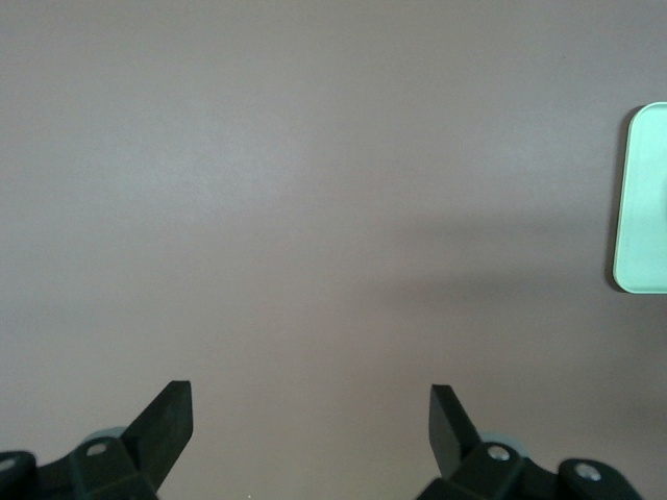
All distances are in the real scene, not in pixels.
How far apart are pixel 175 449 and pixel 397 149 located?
0.50 meters

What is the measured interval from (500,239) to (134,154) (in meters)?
0.54

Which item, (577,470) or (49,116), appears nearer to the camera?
(577,470)

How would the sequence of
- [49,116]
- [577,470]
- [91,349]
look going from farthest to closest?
[91,349], [49,116], [577,470]

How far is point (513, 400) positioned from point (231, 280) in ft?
1.53

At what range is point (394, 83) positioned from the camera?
553 mm

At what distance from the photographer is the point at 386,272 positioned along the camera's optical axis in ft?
1.94

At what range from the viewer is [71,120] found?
564mm

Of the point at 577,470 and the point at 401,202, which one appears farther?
the point at 401,202

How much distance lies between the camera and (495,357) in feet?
2.00

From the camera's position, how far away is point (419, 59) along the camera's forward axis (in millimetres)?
549

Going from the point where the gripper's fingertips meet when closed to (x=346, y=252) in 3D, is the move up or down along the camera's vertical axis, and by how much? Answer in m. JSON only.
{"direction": "up", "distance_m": 0.065}

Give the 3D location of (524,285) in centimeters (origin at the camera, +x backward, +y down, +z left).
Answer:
(-59.3, 4.6, -27.7)

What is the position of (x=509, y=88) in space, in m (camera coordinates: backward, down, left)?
(-0.553, -0.230, -0.238)

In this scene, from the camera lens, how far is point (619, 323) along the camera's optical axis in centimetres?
60.0

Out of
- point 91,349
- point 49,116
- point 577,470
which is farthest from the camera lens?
point 91,349

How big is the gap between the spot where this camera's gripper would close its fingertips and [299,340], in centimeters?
45.1

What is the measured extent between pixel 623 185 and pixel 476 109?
0.776 ft

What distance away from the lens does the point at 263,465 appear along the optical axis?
0.64m

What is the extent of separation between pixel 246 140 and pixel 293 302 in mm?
243

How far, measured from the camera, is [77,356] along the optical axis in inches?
24.20

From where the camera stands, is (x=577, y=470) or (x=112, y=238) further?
(x=112, y=238)

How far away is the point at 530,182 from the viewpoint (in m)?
0.57

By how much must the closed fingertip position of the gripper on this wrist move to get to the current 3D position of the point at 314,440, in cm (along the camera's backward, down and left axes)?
(-46.6, 22.9, 2.5)

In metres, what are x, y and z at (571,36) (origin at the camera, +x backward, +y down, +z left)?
(-0.543, -0.295, -0.319)

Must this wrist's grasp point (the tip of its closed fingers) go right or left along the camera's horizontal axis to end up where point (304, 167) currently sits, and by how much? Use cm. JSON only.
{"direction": "left", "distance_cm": 3.5}

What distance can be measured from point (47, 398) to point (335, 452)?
0.46 meters
